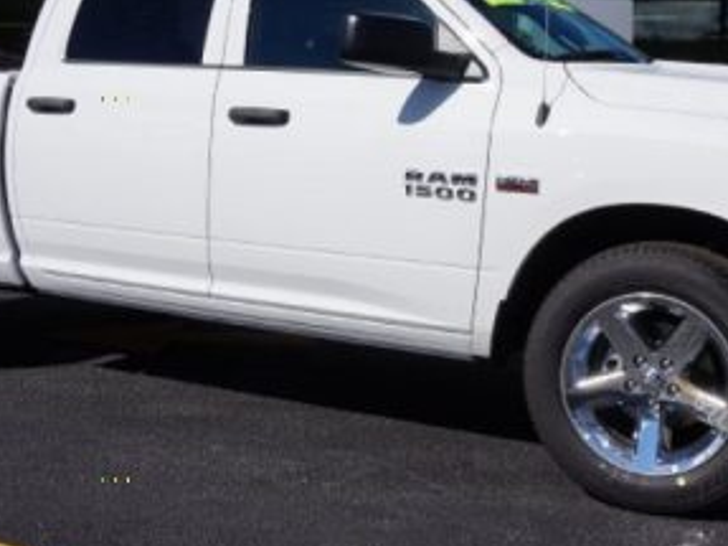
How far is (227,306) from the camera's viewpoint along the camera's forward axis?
15.9 ft

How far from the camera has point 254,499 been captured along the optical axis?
423cm

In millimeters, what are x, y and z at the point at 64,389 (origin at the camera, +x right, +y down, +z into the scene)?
(-1384, 535, 5651)

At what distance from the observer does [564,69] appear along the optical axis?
418 cm

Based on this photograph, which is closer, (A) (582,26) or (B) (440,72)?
(B) (440,72)

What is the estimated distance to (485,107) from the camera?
418cm

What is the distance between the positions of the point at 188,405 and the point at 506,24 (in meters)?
2.23

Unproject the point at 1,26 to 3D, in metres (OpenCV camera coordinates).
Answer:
(-6.51, -4.43, 21.55)

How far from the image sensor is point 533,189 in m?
4.07

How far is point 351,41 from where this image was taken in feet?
13.1

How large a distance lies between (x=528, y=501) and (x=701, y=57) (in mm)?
18749

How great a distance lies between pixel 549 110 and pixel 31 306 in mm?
4564

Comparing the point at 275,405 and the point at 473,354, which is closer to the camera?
the point at 473,354

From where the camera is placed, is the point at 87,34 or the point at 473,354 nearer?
the point at 473,354

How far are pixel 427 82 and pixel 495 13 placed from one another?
434 mm

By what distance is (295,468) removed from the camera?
4551mm

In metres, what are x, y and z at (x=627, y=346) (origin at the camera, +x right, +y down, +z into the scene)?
(0.88, 0.24, 3.98)

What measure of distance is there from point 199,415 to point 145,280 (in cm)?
64

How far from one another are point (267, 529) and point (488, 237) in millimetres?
1231

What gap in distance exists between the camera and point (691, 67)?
4.50 metres

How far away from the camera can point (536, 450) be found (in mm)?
4755
